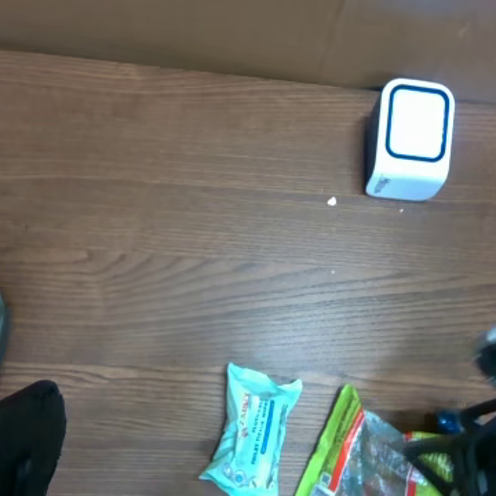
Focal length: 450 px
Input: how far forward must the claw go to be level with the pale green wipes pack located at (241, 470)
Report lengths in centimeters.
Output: About 21.4 centimeters along the axis.
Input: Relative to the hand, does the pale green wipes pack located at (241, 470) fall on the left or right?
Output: From what I can see, left.
